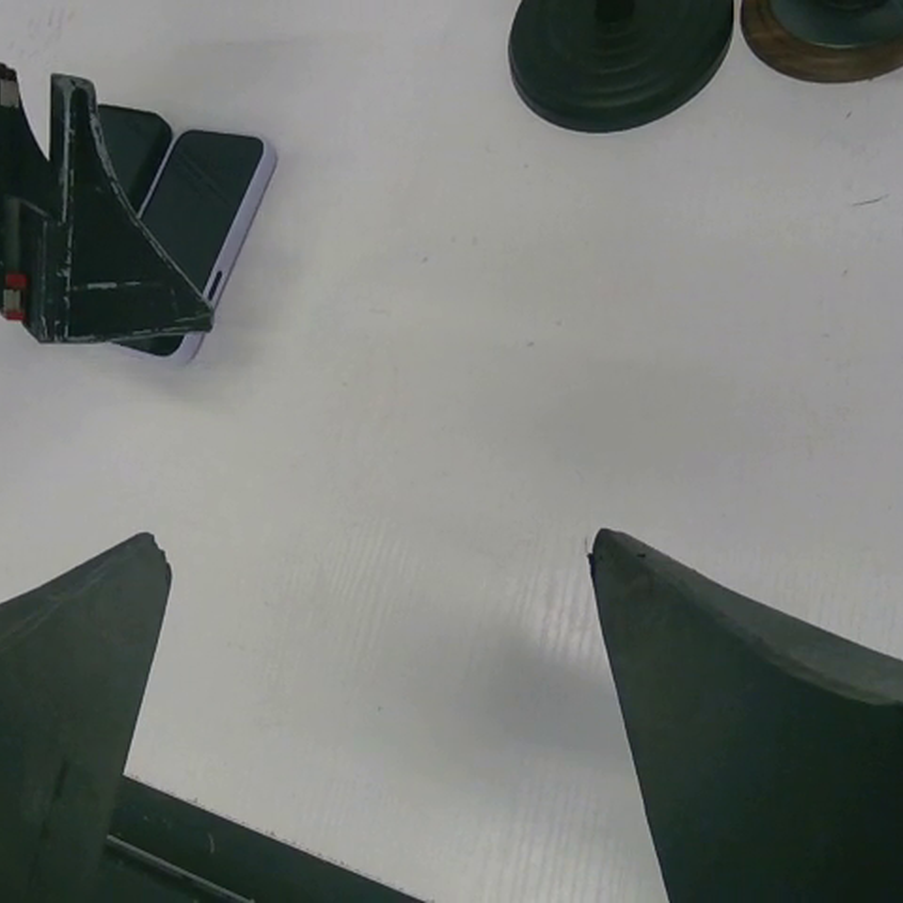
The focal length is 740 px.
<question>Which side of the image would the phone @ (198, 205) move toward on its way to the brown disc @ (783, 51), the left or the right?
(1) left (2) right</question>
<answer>2</answer>
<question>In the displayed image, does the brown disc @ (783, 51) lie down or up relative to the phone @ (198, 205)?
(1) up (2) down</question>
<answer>1</answer>
